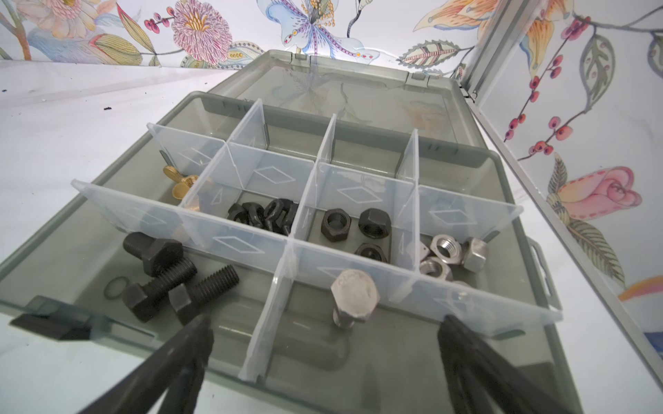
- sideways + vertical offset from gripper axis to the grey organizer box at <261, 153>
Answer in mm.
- Left by 50 millimeters, then up by 38 millimeters.
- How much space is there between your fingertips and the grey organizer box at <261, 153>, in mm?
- 127 millimeters.
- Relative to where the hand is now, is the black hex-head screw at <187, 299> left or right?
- Left.
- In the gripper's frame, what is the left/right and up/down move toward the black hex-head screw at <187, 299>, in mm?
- Left by 86 millimeters, then down by 29 millimeters.
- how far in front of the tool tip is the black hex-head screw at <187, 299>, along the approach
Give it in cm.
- 4.0 centimeters.
